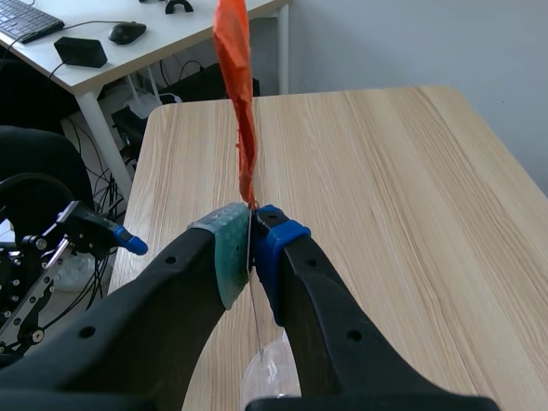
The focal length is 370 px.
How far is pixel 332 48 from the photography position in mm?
1134

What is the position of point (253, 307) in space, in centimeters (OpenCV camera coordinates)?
(-2.3, 11.3, 40.4)

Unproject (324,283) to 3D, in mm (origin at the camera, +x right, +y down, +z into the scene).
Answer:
(11, 17, 81)

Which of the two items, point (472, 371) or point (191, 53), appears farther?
point (191, 53)

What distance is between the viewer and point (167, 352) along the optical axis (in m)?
0.081

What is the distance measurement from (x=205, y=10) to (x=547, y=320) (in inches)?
42.56

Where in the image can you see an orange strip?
(236, 93)

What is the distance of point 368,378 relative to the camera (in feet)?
0.185

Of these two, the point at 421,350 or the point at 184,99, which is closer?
the point at 421,350

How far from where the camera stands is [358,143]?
607 millimetres

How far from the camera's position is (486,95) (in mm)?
868

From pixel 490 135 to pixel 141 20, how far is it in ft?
3.070

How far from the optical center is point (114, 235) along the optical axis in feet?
1.089

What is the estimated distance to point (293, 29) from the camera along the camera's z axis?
1.202 meters

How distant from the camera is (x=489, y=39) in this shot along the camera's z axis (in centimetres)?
79.5

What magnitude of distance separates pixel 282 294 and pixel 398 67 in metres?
1.048

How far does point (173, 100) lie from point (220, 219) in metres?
1.252
